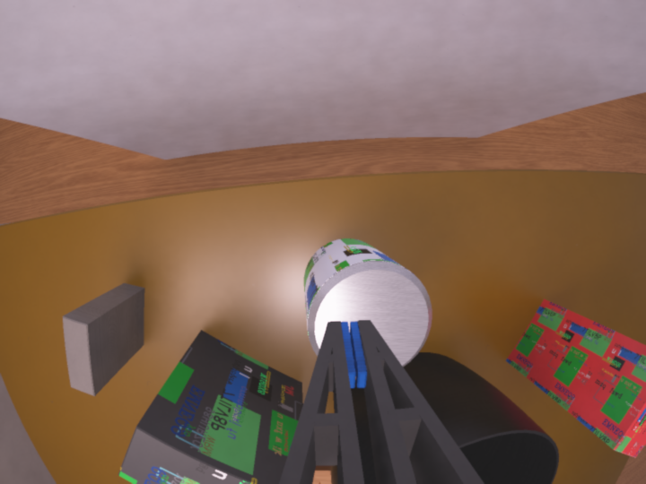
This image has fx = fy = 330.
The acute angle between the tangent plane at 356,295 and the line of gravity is 90 degrees.
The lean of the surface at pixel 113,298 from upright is 0 degrees.
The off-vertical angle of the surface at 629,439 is 90 degrees.
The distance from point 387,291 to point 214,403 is 14 centimeters.
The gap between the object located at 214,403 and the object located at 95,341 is 4 centimeters.
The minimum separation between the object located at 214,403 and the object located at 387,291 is 7 centimeters.
